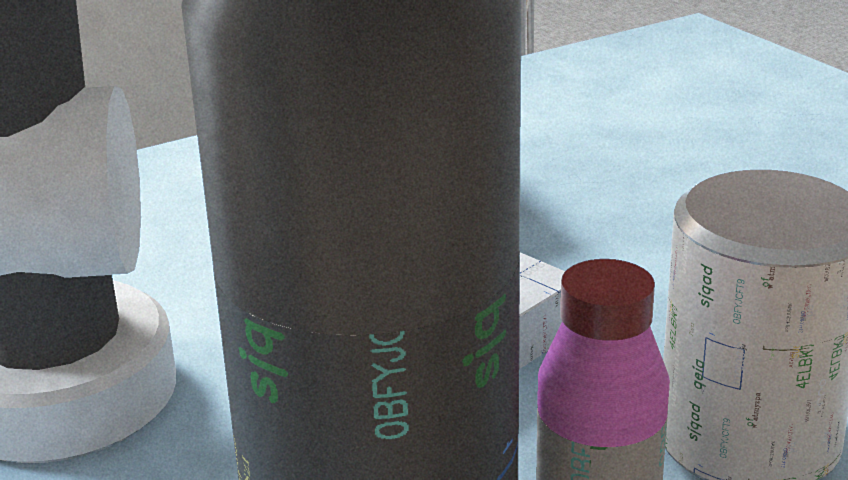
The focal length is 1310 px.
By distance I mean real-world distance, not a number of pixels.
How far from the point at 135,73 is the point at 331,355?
0.883 m

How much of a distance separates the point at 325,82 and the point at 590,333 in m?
0.150

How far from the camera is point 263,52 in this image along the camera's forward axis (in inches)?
12.09

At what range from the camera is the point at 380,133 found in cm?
31.3

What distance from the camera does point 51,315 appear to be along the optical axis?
1.758 ft

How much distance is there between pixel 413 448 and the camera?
359 mm

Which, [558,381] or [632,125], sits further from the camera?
[632,125]

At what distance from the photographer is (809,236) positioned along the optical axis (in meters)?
0.472

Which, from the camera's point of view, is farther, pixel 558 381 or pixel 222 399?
pixel 222 399

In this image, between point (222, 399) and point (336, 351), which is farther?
point (222, 399)

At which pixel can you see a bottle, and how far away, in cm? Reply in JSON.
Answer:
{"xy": [603, 379], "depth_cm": 42.0}

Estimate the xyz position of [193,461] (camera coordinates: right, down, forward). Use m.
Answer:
(-0.096, 0.092, 0.545)

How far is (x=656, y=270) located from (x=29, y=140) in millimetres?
324

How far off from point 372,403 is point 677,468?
0.222m

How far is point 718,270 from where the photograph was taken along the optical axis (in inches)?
18.69

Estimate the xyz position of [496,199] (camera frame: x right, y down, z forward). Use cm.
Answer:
(1.9, -1.1, 34.2)

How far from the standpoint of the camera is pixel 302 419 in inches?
14.04

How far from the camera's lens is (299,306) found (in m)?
0.339
